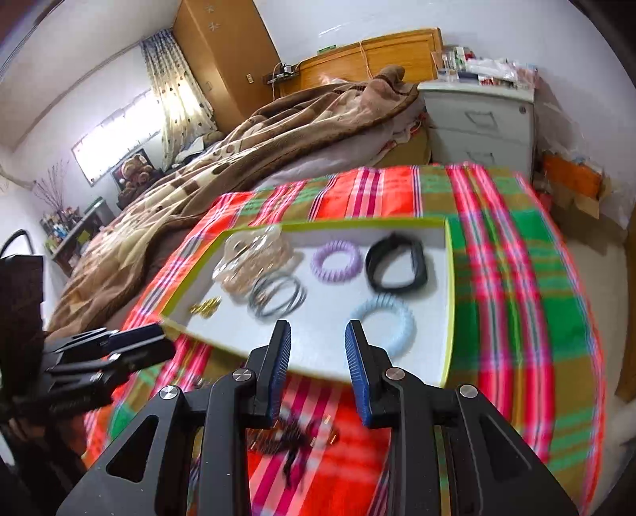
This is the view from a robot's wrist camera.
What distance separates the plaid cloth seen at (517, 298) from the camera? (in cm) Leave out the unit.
14.8
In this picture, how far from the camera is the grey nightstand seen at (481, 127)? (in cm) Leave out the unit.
56.2
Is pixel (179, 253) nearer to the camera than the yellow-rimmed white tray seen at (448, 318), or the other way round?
yellow-rimmed white tray seen at (448, 318)
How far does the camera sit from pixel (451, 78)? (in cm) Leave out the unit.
55.2
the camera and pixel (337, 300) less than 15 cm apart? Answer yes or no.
No.
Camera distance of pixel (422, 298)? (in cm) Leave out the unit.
18.4
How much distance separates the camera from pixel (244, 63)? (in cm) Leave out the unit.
147.7
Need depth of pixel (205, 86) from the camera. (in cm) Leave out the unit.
178.1
